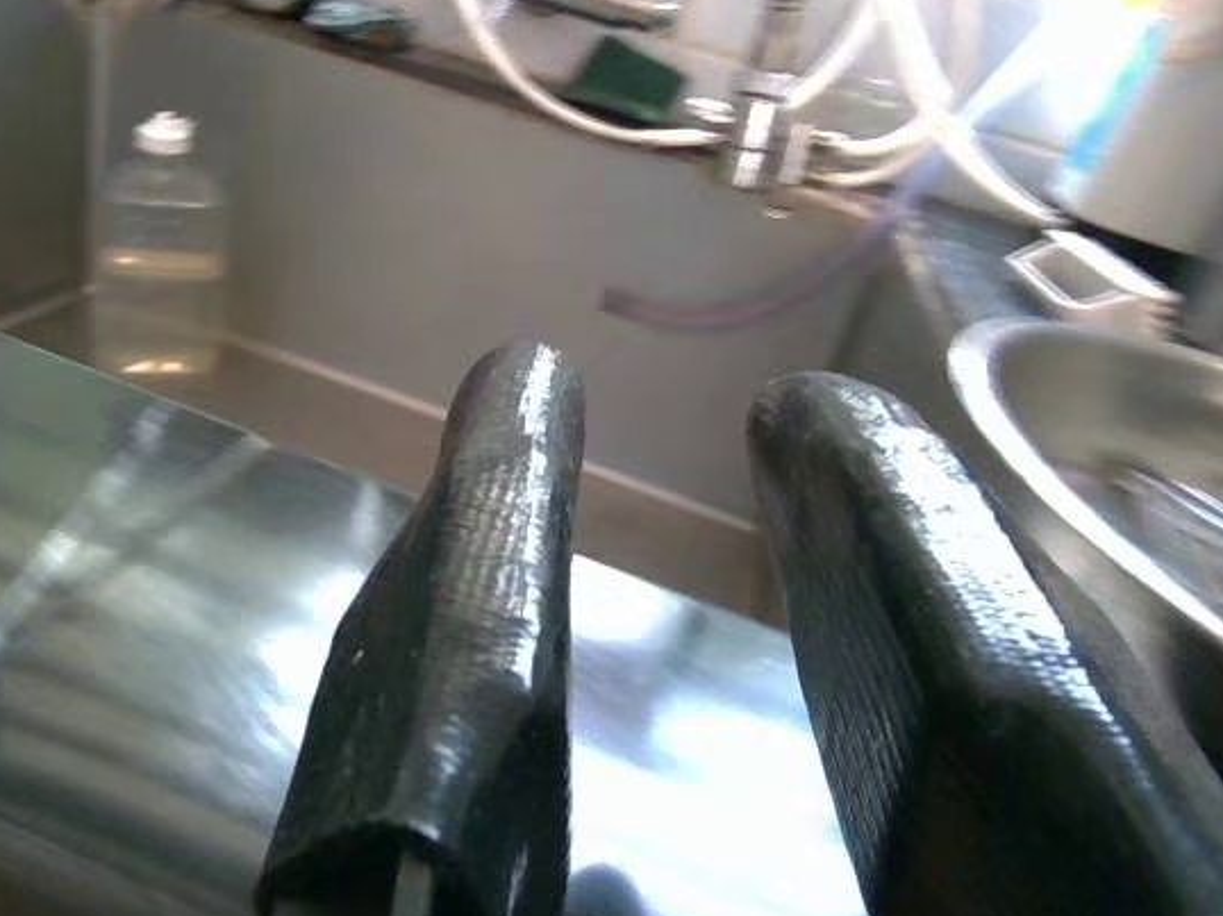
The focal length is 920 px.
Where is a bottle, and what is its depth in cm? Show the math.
Location: (160, 257)
Endpoints: (154, 372), (169, 111)
Size in the image = √((169 - 154)² + (372 - 111)²) = 261 px
True size ≈ 16.4 cm
Distance = focal length · true size / size in the image = 920 · 16.4 / 261 = 57.8 cm
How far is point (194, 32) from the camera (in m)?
0.575
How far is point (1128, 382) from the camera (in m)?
0.215
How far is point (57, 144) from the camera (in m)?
0.593
